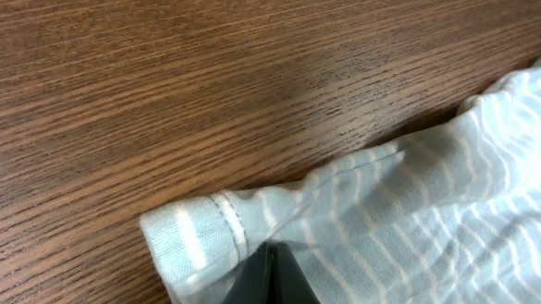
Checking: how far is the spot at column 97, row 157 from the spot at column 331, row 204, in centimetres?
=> It comes to 7.7 cm.
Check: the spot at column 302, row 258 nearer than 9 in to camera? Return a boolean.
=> true
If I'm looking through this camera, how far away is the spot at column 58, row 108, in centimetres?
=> It's 8.6 cm away.
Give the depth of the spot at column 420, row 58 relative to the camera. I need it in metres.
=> Close to 0.134 m.
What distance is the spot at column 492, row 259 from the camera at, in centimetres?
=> I'd estimate 12.5 cm.
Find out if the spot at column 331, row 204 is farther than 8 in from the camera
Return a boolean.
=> false
